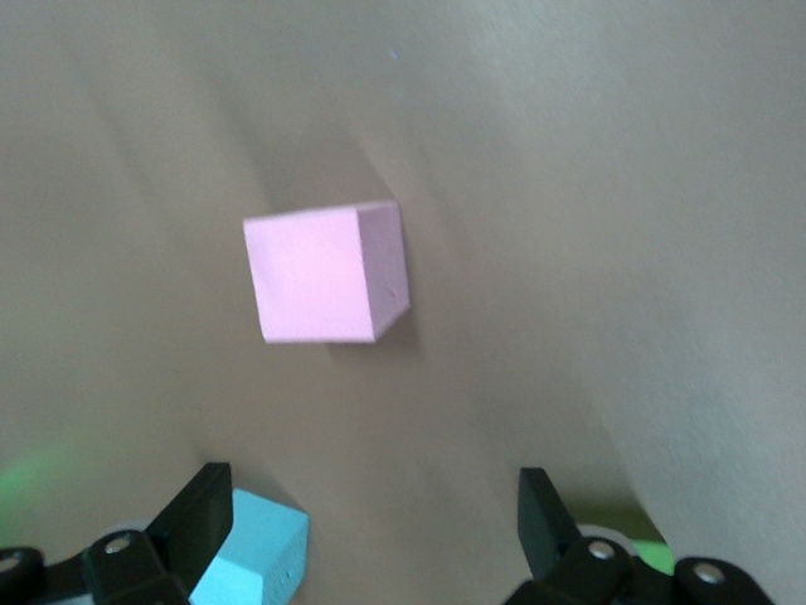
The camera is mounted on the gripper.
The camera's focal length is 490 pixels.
**Tell me how far it is between the loose pink block @ (x=325, y=271) and the light-blue cube @ (x=257, y=555).**
~0.201m

**Is the width of the loose pink block above 0.18m? (yes/no)**
no

**Depth-wise, which is further back, the light-blue cube or the loose pink block?**
the light-blue cube

